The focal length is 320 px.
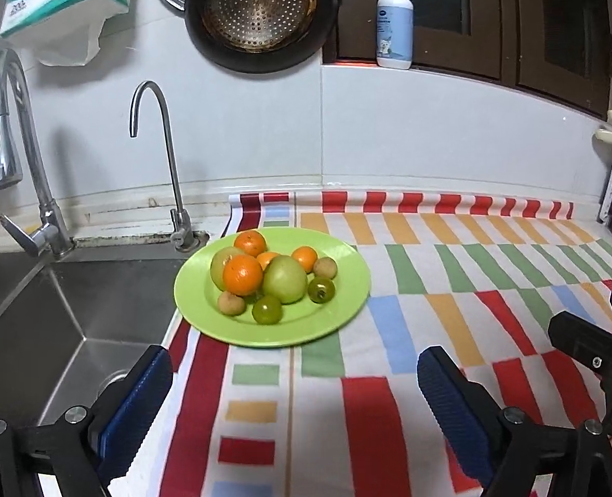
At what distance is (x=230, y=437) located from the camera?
0.673ft

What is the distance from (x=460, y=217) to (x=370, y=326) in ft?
1.110

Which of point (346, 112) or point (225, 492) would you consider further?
point (346, 112)

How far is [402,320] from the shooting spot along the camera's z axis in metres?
0.315

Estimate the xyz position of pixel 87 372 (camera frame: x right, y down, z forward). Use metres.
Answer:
(-0.421, 0.237, 0.476)

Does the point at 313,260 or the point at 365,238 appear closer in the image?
the point at 313,260

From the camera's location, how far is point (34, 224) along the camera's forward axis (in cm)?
52.9

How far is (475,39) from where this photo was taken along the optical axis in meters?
0.459

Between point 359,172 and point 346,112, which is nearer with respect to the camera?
point 346,112

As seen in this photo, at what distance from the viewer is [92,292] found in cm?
48.4

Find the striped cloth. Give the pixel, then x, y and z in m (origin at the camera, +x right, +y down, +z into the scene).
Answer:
(454, 334), at (0.153, 0.086, 0.294)

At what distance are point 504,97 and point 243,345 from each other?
585mm

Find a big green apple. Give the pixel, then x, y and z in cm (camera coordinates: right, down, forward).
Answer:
(284,279), at (-2.1, 3.1, 31.5)

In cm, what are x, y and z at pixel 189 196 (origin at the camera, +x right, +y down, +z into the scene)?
(-20.4, -9.3, 53.3)

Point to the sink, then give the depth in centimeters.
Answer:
(39, 318), 41.6 centimeters

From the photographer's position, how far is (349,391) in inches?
9.54

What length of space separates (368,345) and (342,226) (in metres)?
0.248

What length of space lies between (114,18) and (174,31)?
0.127 metres

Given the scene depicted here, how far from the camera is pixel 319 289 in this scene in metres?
0.326

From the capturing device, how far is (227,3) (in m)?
0.345
